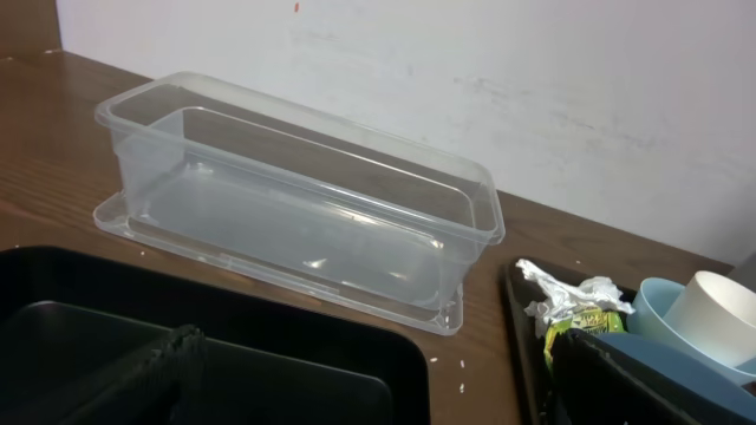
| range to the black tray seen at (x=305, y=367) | 26.4 cm |
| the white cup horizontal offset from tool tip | right by 29.0 cm |
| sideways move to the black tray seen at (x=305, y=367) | left by 5.2 cm |
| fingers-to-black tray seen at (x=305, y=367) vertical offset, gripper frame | down by 13.9 cm |
